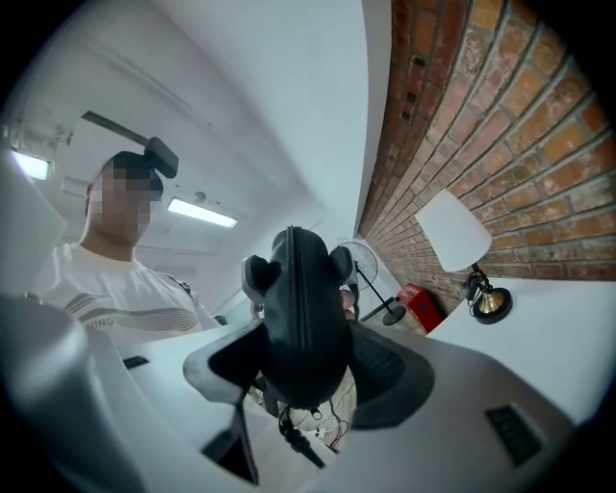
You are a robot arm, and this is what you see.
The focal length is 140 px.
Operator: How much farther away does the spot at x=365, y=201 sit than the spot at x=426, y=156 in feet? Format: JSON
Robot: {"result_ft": 2.4}
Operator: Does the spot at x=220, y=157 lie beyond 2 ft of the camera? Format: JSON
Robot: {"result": true}
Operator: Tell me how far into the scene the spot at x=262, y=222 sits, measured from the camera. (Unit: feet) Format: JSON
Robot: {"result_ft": 10.5}
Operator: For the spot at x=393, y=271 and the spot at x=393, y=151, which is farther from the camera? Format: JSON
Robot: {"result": "spot at x=393, y=271"}
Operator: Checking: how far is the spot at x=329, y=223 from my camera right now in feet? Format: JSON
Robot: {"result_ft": 8.9}
